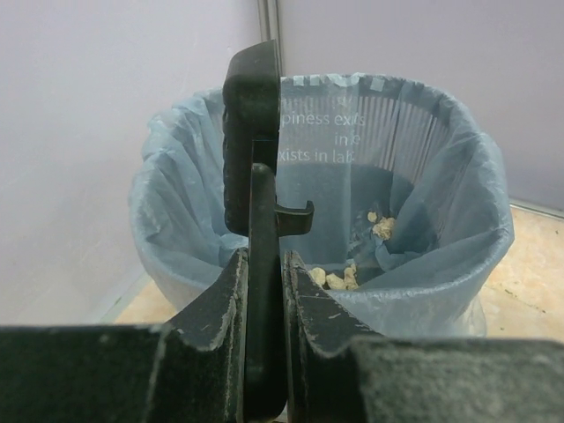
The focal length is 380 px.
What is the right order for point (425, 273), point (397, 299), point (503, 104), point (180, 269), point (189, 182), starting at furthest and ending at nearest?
point (503, 104) → point (189, 182) → point (425, 273) → point (180, 269) → point (397, 299)

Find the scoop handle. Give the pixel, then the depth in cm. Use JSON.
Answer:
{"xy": [251, 132], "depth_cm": 17.8}

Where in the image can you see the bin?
[452, 264]

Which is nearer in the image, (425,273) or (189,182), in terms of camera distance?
(425,273)

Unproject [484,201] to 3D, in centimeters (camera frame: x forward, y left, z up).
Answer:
(25.4, -13.3, 0.7)

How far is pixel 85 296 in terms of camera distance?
526mm

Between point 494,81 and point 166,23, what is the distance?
1.635 feet

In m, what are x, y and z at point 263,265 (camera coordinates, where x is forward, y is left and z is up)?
(0.129, 0.007, -0.018)

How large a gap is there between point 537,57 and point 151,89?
0.549m

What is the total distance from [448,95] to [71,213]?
443mm

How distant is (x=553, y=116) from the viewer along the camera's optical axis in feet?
1.930

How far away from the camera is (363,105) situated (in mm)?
373

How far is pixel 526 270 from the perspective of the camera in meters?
0.552

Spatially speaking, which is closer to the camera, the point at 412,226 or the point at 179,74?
the point at 412,226

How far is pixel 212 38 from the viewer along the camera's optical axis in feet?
2.003

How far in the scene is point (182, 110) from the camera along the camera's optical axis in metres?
0.333

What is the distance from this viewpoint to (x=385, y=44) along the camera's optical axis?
0.638 m

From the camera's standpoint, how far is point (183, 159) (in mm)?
313

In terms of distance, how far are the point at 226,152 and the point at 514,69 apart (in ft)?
1.847
